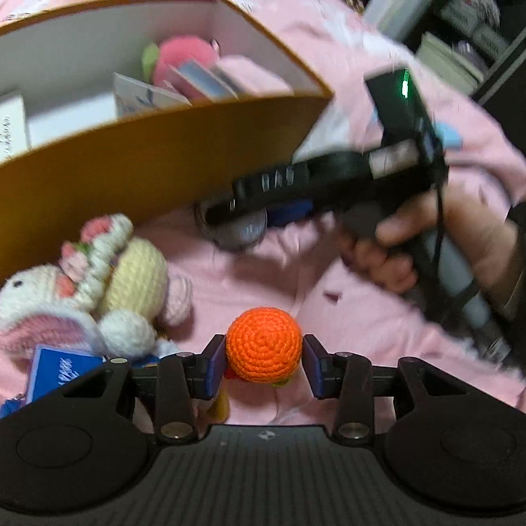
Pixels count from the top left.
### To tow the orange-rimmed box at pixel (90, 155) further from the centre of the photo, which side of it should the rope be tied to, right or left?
left

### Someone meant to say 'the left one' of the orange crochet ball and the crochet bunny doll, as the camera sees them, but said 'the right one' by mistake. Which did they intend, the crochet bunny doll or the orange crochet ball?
the crochet bunny doll

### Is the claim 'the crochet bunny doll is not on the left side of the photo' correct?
no

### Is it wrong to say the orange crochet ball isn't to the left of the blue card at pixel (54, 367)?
no

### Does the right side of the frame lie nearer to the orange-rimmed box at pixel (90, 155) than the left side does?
no

